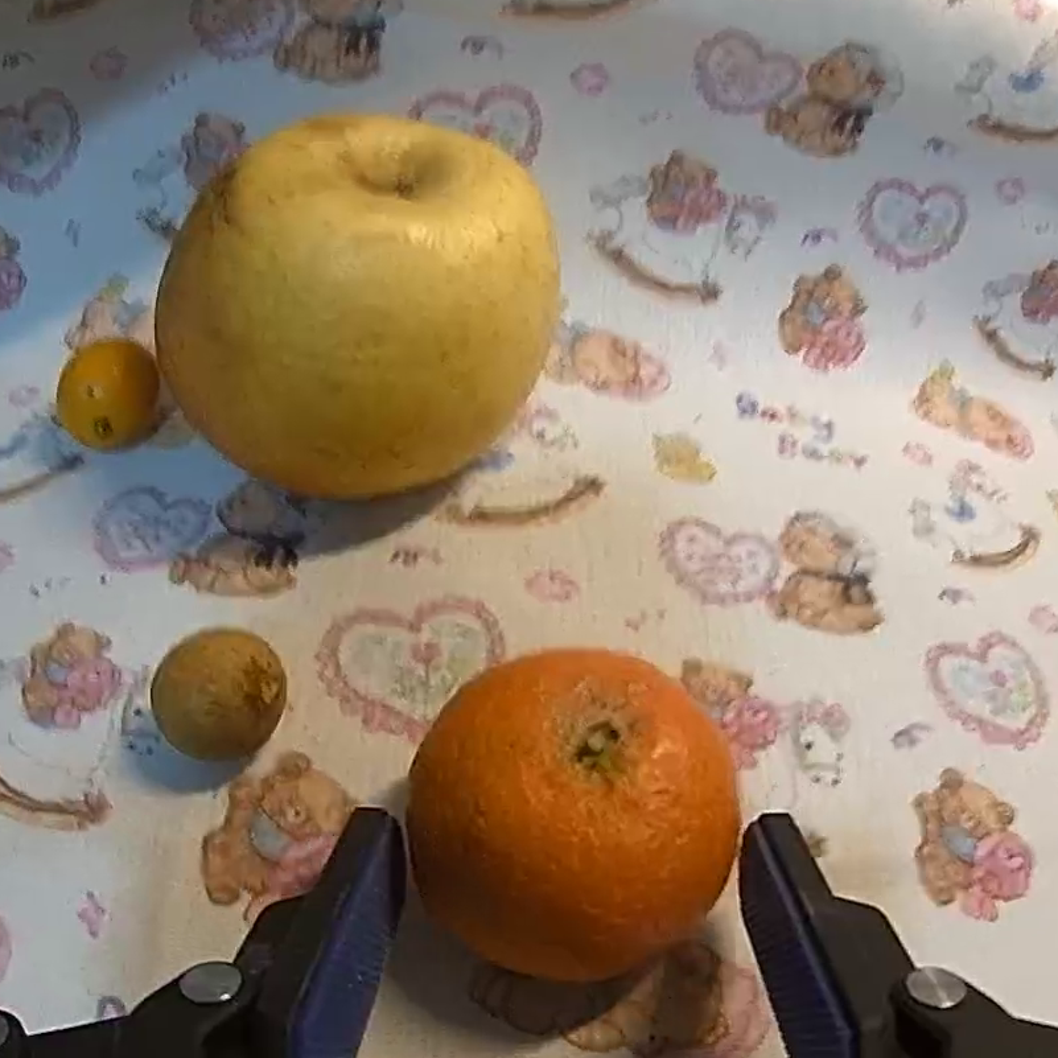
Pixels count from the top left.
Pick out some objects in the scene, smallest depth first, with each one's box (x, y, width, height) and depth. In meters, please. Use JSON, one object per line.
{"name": "yellow apple", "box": [155, 114, 406, 384], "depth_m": 0.133}
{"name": "small yellow tomato", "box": [55, 338, 106, 112], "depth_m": 0.165}

